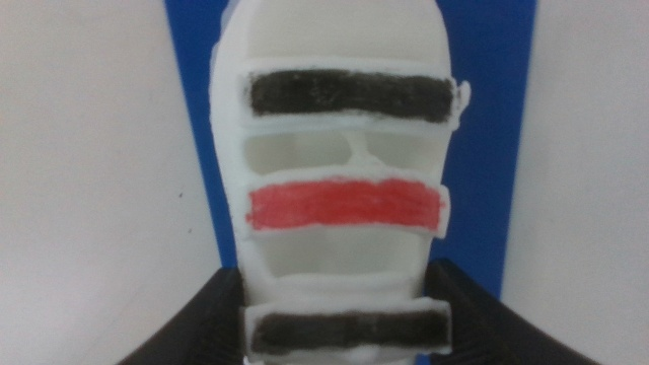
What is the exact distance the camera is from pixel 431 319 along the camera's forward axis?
0.312 ft

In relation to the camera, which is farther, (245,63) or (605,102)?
(605,102)

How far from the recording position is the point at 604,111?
136 millimetres

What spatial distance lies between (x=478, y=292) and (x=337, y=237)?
0.032 metres

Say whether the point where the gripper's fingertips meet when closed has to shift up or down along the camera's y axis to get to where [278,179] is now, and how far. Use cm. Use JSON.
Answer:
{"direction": "up", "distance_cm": 3.0}

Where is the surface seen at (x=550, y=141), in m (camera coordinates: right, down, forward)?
(0.067, -0.013, 0.139)

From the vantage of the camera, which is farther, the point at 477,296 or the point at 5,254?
the point at 5,254

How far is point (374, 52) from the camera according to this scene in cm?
9.7

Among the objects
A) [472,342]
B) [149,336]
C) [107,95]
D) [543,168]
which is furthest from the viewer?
[149,336]

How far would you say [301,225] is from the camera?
9.7 cm

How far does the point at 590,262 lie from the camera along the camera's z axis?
0.535ft

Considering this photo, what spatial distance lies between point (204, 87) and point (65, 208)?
0.193 feet

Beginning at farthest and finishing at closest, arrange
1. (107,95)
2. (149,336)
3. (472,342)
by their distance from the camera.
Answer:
(149,336), (107,95), (472,342)

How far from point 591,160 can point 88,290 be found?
0.551ft

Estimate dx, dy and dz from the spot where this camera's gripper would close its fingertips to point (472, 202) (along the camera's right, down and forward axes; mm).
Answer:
(42, -23, 29)

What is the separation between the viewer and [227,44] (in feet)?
0.336

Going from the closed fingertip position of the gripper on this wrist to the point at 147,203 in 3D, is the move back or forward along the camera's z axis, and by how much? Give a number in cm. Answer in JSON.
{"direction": "forward", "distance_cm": 2.1}

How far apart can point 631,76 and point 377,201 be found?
90 millimetres

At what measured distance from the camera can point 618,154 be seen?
14.3 centimetres

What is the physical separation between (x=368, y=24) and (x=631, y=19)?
78 millimetres

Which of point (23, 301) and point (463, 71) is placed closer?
point (463, 71)

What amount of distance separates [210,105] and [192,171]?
22 mm

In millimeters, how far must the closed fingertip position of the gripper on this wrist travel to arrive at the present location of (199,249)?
56

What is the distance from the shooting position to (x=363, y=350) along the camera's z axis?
0.094 meters

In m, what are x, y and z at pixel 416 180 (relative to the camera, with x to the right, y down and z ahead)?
(0.019, -0.001, 0.100)

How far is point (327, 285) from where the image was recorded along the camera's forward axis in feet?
0.327

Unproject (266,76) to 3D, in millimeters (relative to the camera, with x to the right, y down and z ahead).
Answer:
(-13, -22, 95)
